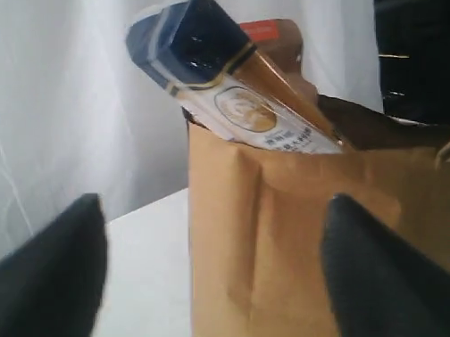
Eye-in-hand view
Operator: How wide does the hand have to open to take the packet at pixel [190, 47]? I need it in inches.
Robot: 2.4 inches
Operator: Need depth of the packet at pixel [190, 47] from the camera. I need it in inches.
Robot: 9.6 inches
Operator: length the packet at pixel [190, 47] please
I need it in inches.
Robot: 4.8 inches
